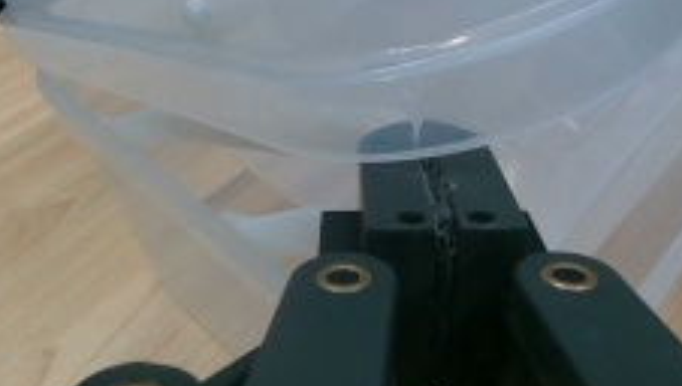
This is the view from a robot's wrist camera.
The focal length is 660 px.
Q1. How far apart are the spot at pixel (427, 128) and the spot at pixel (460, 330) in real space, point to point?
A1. 3.7 centimeters

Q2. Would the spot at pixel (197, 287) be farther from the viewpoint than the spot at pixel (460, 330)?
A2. Yes

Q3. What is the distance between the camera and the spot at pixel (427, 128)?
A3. 11.0 centimeters

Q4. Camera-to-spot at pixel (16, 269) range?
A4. 27.8 centimeters

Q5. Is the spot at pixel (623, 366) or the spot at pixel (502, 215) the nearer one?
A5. The spot at pixel (623, 366)

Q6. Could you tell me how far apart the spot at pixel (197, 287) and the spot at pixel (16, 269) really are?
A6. 9.2 centimeters

